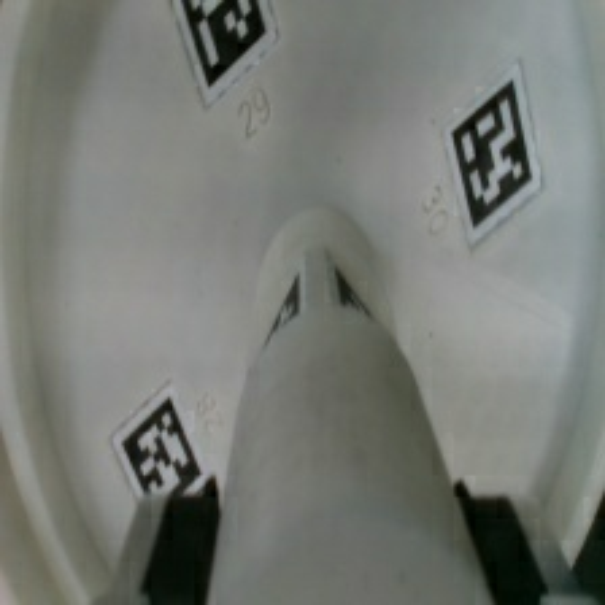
Input: Quick one: depth of the spot at column 487, row 446? Reply in plain English.
Output: Along the camera's viewing axis, the spot at column 487, row 446 is 15.3 cm out.
Input: Is the spot at column 174, row 290 less than 20 cm away from where the picture was taken? Return a boolean.
Output: true
Input: i need the depth for the spot at column 17, row 279
Reply in plain English.
Output: The distance between the lens and the spot at column 17, row 279 is 12.8 cm.
